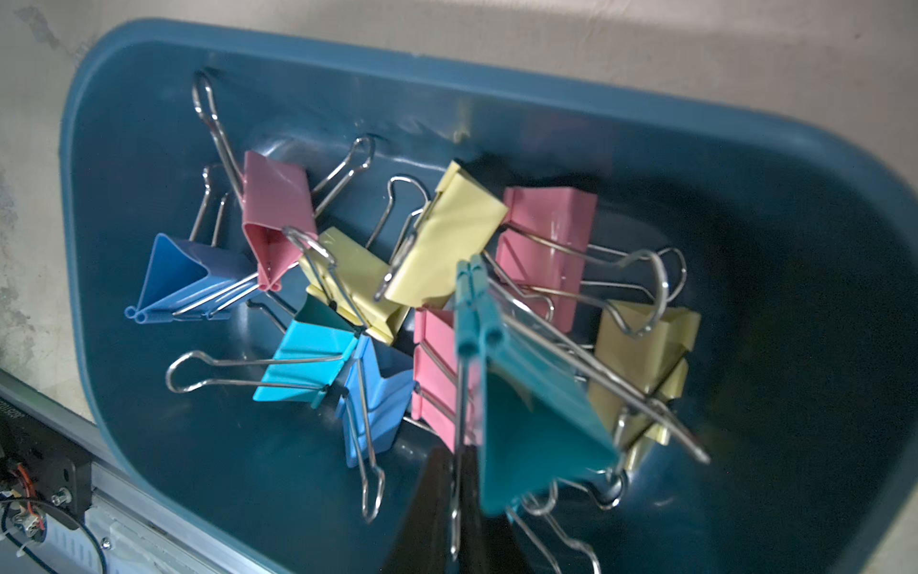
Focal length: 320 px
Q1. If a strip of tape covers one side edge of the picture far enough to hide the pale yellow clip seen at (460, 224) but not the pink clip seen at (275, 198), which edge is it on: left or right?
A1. right

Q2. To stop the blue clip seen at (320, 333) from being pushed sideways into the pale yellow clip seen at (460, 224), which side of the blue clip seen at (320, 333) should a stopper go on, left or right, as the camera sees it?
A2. right

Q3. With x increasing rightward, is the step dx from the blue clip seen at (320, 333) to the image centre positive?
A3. yes

